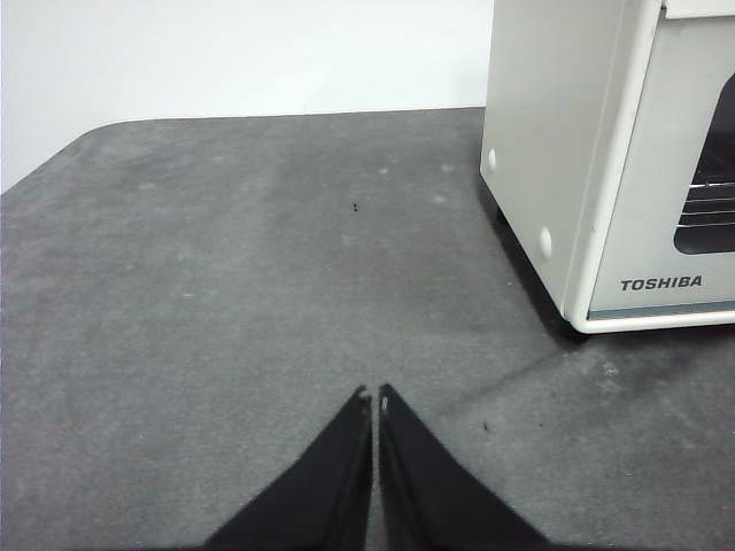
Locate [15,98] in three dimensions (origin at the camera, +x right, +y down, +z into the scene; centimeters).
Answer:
(-45.7, -22.6, 66.1)

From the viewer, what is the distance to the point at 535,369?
0.936 ft

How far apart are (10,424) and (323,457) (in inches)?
10.21

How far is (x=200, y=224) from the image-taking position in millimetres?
444

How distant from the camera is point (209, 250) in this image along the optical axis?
406 millimetres

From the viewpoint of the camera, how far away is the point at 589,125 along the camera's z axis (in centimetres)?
22.8

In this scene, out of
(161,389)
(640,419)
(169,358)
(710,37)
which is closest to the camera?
(710,37)

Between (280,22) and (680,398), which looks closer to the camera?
(680,398)

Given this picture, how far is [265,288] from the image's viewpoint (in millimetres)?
361

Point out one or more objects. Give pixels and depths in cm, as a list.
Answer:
- oven [574,161]: 24.5 cm

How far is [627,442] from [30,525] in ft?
0.871

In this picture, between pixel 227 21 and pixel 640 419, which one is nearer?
pixel 640 419

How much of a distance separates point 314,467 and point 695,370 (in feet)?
0.877

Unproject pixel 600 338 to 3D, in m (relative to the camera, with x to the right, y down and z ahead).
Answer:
(0.130, 0.036, 0.304)

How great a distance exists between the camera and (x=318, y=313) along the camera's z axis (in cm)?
33.5

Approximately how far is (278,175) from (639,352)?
1.213 ft

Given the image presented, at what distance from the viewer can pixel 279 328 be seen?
0.324m

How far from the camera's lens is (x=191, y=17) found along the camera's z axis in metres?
0.618
